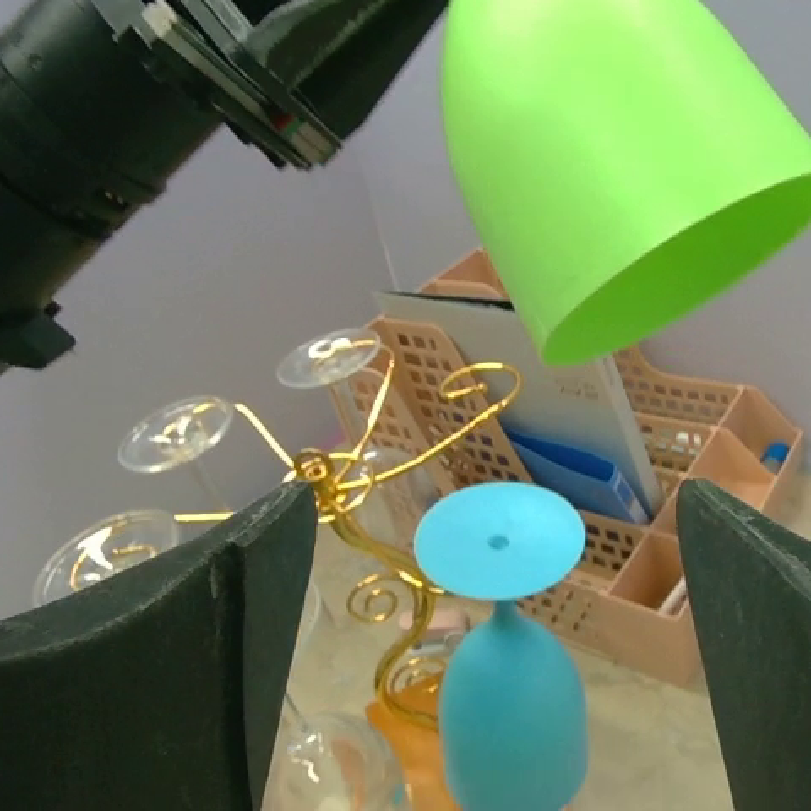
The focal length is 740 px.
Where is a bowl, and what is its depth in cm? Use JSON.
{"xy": [619, 159], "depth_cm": 14.9}
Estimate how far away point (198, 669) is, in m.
0.091
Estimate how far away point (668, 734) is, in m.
0.580
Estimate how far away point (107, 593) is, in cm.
8.9
